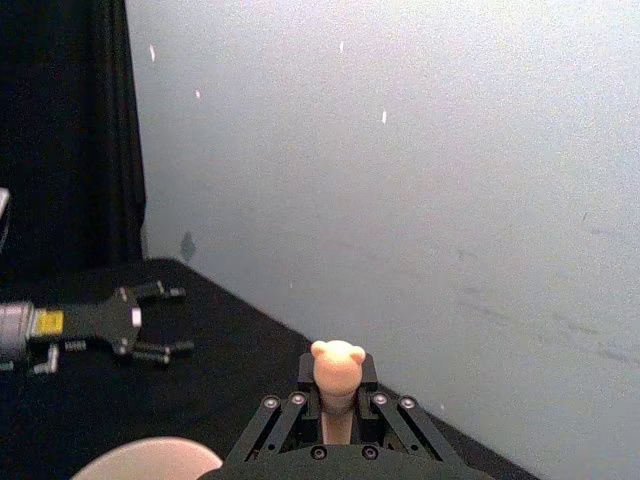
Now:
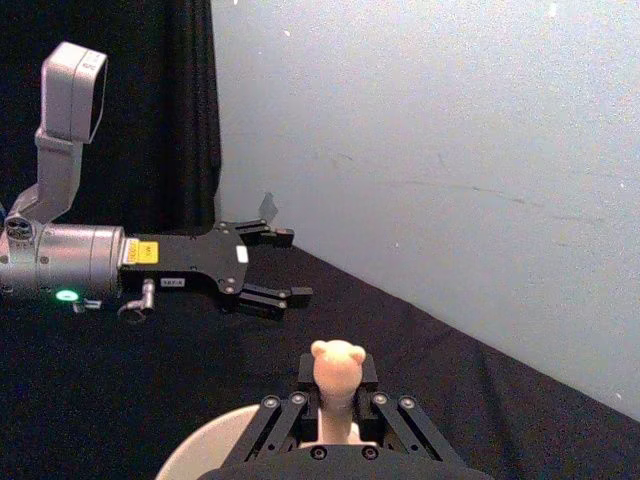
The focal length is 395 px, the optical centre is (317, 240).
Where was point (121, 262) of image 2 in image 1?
[29, 333]
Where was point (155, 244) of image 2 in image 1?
[60, 314]
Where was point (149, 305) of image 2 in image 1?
[53, 368]
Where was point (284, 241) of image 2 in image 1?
[177, 299]
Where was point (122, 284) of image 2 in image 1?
[30, 352]
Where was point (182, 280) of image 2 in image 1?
[83, 342]
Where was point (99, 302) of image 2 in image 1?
[12, 365]
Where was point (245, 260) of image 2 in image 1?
[138, 322]
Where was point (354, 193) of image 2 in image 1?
[257, 239]
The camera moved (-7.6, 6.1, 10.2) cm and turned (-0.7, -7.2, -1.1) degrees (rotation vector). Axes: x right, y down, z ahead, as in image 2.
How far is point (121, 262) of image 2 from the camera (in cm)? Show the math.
Same point in image 1: (29, 333)
Lens distortion: small
Corrected for the turn = (29, 333) rotated by (0.7, 7.2, 1.1) degrees = (98, 316)
Shift in y = 316 − 262 = 54 px
Pixels from centre = 316 − 240 = 76 px
Depth = (focal length × move down − pixels from centre × move ahead) ÷ shift = (395 × 6.1 − 76 × 10.2) ÷ 54 = (2409.5 − 775.2) ÷ 54 = 1634.3 ÷ 54 = 30.3 cm
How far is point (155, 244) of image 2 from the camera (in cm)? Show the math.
Same point in image 1: (60, 314)
Lens distortion: small
Corrected for the turn = (60, 314) rotated by (0.7, 7.2, 1.1) degrees = (125, 300)
Shift in y = 300 − 244 = 56 px
Pixels from centre = 300 − 240 = 60 px
Depth = (focal length × move down − pixels from centre × move ahead) ÷ shift = (395 × 6.1 − 60 × 10.2) ÷ 56 = (2409.5 − 612) ÷ 56 = 1797.5 ÷ 56 = 32.1 cm
